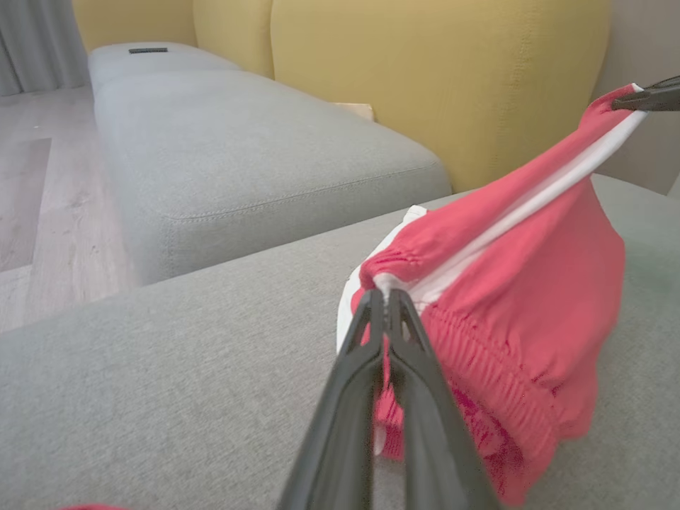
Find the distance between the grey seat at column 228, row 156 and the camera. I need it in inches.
22.9
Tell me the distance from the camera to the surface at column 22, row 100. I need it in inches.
99.6
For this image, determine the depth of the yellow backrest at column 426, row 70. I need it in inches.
29.1
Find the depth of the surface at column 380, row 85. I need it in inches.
35.0
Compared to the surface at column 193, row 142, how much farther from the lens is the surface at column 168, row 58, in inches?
33.9
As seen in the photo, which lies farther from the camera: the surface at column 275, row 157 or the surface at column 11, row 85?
surface at column 11, row 85
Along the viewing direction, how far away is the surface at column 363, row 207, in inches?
23.5
